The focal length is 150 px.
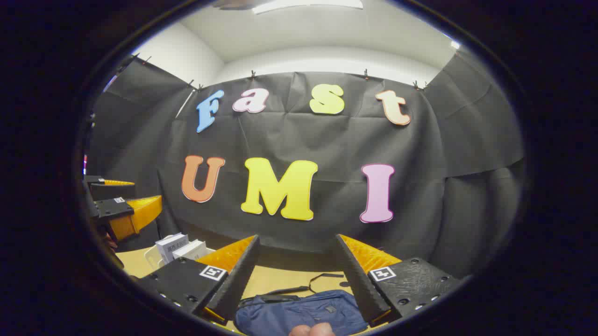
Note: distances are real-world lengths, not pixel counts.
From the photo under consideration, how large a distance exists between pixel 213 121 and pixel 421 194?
4.365 ft

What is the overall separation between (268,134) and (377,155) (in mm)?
565

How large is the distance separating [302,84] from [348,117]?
0.388 metres

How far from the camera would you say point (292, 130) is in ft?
2.482

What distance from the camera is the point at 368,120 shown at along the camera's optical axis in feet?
2.267

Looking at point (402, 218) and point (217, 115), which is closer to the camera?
point (402, 218)

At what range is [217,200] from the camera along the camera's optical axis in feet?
2.454

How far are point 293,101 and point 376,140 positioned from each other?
524 millimetres

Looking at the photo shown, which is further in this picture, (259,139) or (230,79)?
(230,79)

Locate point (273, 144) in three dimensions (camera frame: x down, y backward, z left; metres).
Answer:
(-0.216, -0.751, 0.116)

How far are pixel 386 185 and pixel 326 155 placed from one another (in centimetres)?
32.6

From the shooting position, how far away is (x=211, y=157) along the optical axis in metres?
0.804

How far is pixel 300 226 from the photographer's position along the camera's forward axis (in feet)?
2.180

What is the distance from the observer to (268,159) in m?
0.741

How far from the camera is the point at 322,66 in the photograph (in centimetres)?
78.7

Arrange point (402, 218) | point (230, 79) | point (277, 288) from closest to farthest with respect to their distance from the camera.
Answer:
point (277, 288) → point (402, 218) → point (230, 79)

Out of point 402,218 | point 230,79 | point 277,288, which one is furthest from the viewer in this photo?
point 230,79

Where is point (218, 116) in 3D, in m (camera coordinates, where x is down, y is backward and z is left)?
(-0.497, -0.849, 0.515)

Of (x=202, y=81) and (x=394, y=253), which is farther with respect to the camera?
(x=202, y=81)

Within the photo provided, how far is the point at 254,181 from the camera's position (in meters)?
0.733

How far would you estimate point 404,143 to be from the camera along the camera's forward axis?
2.094 ft

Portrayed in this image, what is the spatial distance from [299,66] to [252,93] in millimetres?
426

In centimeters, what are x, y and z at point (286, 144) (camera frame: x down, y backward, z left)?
(-21.3, -74.4, 4.9)
